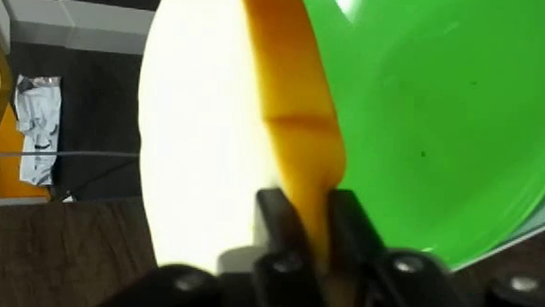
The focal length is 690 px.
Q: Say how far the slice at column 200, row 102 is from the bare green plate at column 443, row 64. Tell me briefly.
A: My estimate is 0.125 meters.
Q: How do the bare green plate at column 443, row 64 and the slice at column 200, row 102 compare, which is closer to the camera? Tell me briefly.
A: the slice
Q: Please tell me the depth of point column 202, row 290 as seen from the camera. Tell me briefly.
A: That's 0.117 meters.
